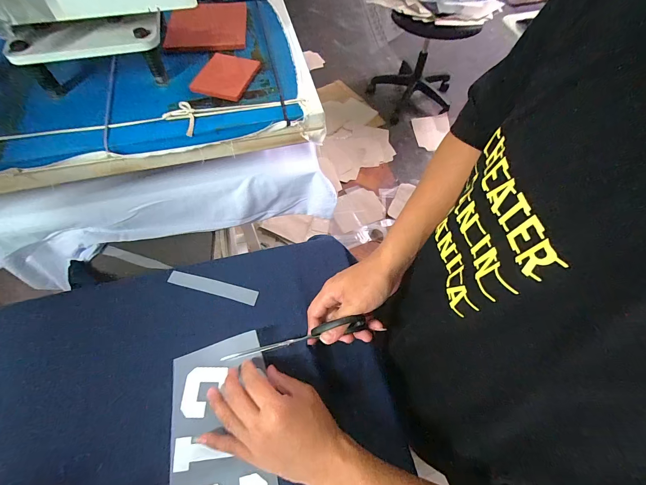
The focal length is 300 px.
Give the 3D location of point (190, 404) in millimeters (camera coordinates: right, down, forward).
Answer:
(-161, 196, 368)

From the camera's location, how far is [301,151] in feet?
1.856

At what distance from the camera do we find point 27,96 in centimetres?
44.0

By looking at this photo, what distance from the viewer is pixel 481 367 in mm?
257

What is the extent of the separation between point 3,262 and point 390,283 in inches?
26.31

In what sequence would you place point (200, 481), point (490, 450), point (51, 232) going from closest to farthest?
point (490, 450), point (200, 481), point (51, 232)

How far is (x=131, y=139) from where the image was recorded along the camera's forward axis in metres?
0.417

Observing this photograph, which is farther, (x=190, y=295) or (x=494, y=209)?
(x=190, y=295)

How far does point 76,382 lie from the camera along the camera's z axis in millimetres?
373

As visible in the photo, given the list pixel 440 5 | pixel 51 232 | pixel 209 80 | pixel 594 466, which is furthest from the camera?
pixel 440 5

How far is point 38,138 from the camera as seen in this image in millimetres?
408

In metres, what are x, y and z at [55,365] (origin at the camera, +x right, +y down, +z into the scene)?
(-0.337, 0.154, 0.382)

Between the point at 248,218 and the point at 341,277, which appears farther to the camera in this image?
the point at 248,218

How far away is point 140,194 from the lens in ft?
1.697

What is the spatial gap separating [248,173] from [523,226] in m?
0.440

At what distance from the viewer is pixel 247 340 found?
385mm

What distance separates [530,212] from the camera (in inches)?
7.98

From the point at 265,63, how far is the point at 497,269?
0.467 metres

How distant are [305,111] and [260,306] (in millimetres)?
288

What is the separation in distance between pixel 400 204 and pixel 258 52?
1107mm

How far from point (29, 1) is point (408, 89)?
6.208ft

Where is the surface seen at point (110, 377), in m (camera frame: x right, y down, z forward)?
(-0.266, 0.168, 0.378)

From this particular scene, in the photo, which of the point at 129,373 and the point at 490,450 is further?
the point at 129,373
